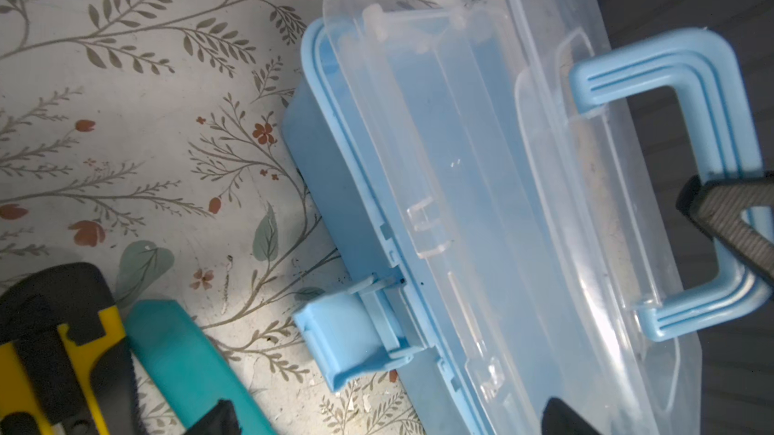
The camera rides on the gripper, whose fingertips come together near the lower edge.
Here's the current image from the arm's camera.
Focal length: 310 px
Measured left/right from the fingertips, the yellow-black cutter near (56, 374) sits 127 millimetres left.
The approach-axis offset between the TCP and the yellow-black cutter near (56, 374) is 25 millimetres.
